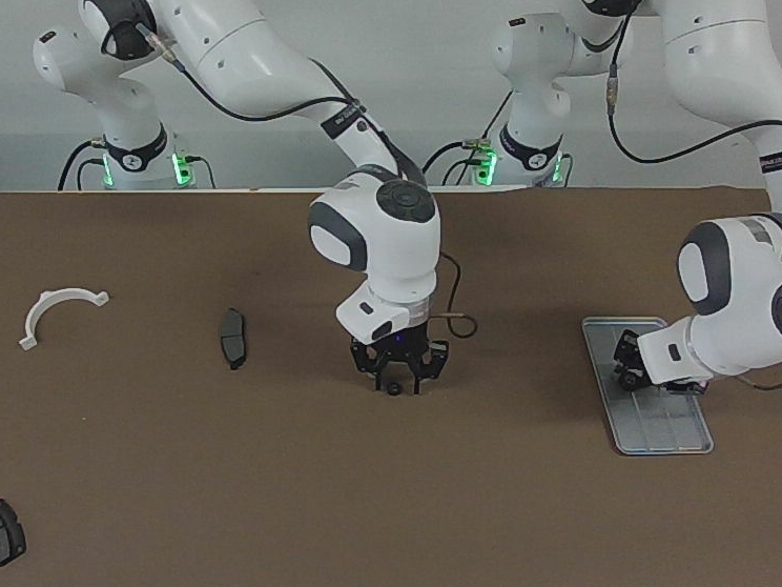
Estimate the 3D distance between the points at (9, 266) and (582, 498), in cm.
99.4
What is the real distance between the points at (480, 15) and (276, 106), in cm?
104.7
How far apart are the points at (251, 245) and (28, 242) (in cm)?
39.7
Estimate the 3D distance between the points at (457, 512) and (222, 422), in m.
0.360
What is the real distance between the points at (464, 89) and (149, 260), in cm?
111.6
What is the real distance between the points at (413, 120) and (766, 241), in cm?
131.8
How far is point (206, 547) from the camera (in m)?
0.848
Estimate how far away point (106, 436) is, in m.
0.938
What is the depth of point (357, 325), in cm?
80.7
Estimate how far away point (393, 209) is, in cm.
72.5
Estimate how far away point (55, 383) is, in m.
0.988
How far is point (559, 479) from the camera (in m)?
0.911
